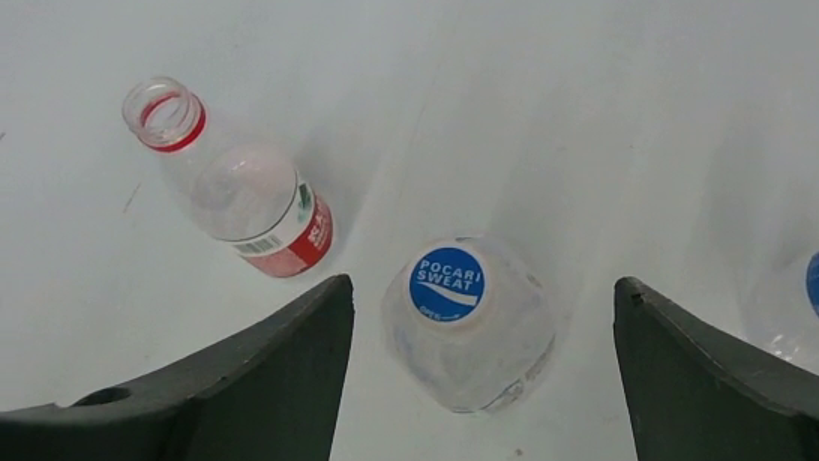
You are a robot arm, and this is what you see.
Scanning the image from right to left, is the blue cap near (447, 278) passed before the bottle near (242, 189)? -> Yes
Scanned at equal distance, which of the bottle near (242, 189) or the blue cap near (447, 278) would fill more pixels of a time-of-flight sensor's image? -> The bottle
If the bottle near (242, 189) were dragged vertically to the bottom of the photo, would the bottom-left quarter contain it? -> Yes
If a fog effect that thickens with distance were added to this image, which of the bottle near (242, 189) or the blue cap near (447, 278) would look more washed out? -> The bottle
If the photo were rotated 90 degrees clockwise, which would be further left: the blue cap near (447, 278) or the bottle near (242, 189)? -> The blue cap
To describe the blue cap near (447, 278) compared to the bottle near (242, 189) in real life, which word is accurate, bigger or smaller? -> Smaller
